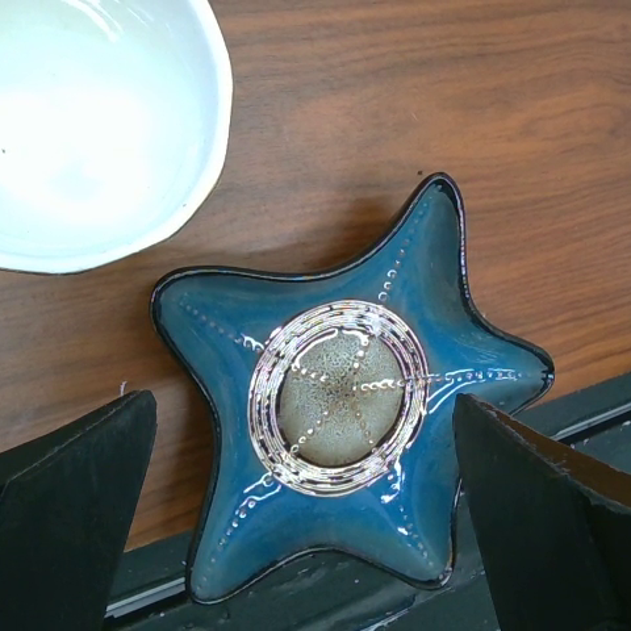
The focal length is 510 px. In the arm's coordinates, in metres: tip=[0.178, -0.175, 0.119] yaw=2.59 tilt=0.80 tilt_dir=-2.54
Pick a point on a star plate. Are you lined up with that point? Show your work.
Star plate: at (342, 409)
Going straight down, the gripper lands at: (230, 349)
Gap right in the picture ≈ 0.060 m
Gap up in the picture ≈ -0.038 m
Picture right, in the arm's axes = (cos(yaw), sin(yaw)) = (cos(2.59), sin(2.59)) = (-0.852, 0.524)
Picture up, in the arm's axes = (-sin(yaw), cos(yaw)) = (-0.524, -0.852)
Move = gap right * picture right + gap up * picture up = 0.060 * (-0.852, 0.524) + (-0.038) * (-0.524, -0.852) = (-0.031, 0.064) m
Goal = tip + move = (0.178, -0.175) + (-0.031, 0.064) = (0.147, -0.111) m
Distance to move = sqrt((-0.031)^2 + 0.064^2) = 0.071 m
Lined up (within 0.02 m)? 0.071 >= 0.02, so no
